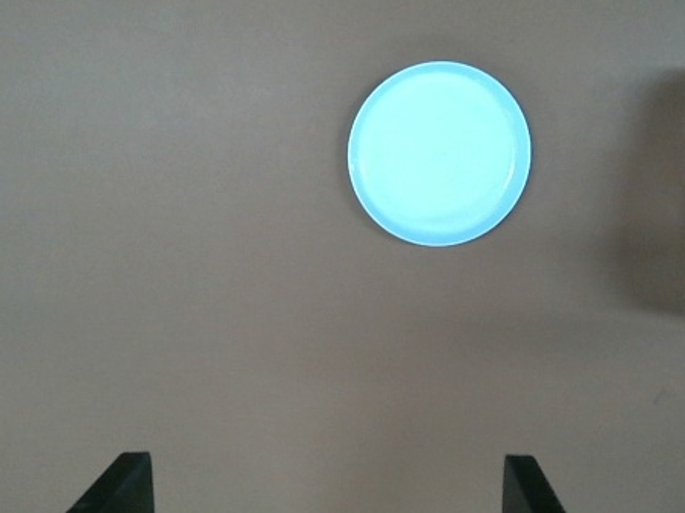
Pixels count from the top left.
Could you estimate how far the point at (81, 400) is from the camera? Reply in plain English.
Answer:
About 70 cm from the camera.
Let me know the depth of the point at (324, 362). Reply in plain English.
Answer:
The camera is 67 cm from the point at (324, 362).
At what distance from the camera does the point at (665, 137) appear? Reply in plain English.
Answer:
60 cm.
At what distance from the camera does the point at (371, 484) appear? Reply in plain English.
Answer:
It's about 69 cm away.
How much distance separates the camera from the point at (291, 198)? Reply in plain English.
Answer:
64 cm from the camera.
